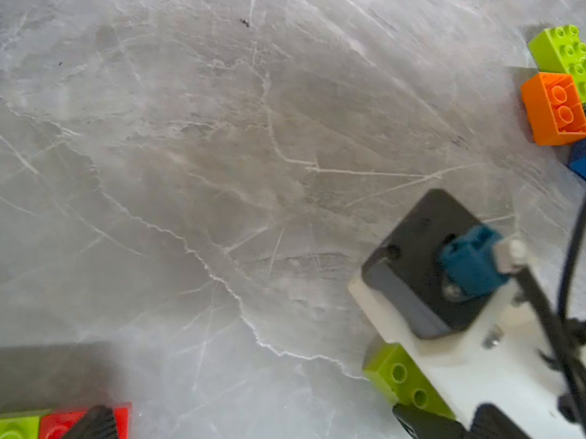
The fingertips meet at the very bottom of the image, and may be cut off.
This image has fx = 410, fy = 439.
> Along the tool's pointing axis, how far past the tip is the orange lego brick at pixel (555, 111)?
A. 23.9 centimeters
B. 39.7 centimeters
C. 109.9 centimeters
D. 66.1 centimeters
A
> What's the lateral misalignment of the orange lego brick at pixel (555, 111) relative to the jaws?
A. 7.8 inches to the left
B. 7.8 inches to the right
B
